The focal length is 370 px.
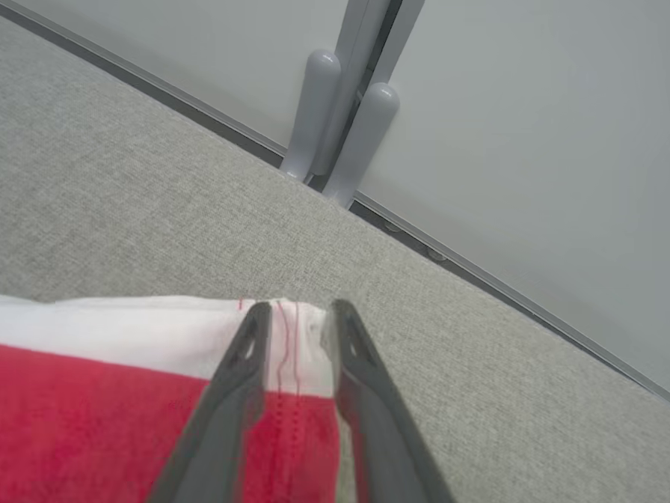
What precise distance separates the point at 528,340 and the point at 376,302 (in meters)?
0.072

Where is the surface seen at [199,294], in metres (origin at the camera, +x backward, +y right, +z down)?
(-0.126, -0.048, 0.015)

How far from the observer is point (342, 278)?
151 mm

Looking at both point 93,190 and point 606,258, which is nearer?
point 93,190

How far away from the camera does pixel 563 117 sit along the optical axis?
0.365 meters

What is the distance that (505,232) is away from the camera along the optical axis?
490 mm

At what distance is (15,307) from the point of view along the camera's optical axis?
9.6 centimetres

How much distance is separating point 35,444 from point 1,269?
0.061m

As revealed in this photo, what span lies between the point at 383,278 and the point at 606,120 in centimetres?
31.6

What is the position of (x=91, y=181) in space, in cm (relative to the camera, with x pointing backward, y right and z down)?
(-13.6, -9.5, -2.8)

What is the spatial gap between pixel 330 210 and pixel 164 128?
85mm

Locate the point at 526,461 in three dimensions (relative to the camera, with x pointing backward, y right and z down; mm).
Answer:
(-134, 69, 76)

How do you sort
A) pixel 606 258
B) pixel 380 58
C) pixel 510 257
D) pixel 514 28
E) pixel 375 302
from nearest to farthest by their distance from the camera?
pixel 375 302
pixel 514 28
pixel 380 58
pixel 606 258
pixel 510 257

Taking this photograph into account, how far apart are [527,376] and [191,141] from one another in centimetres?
17.7

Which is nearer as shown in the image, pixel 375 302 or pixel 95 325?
pixel 95 325

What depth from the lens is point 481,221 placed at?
495 mm

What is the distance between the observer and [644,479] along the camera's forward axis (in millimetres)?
147

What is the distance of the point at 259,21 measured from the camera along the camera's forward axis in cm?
42.4

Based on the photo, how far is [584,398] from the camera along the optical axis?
0.160 meters

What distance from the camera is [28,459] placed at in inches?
3.07

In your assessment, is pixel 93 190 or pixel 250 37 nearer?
pixel 93 190

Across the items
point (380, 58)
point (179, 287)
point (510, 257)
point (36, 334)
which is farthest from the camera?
point (510, 257)

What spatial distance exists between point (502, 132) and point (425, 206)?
138 mm
